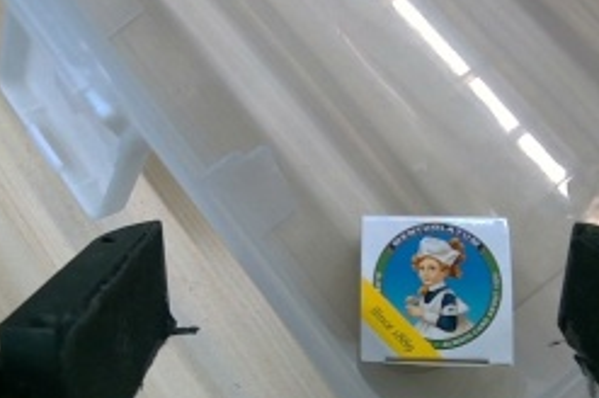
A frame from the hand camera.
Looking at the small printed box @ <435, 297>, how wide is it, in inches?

roughly 1.7 inches

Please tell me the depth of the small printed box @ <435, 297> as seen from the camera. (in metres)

roughly 0.158 metres

